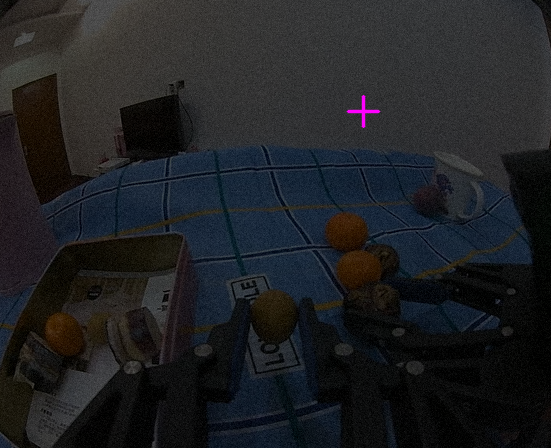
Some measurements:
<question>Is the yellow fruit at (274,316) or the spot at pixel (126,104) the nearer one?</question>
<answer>The yellow fruit at (274,316) is closer to the camera.</answer>
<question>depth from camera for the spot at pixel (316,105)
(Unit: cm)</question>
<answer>Around 119.4 cm.</answer>
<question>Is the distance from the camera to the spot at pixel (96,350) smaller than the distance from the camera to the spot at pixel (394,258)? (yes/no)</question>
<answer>Yes.</answer>
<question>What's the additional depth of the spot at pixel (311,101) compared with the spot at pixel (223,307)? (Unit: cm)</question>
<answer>I'd say 101.2 cm.</answer>
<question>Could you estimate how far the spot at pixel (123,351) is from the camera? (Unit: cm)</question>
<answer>Estimated at 10.8 cm.</answer>
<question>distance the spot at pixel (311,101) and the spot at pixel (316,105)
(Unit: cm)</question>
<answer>It's about 3.7 cm.</answer>
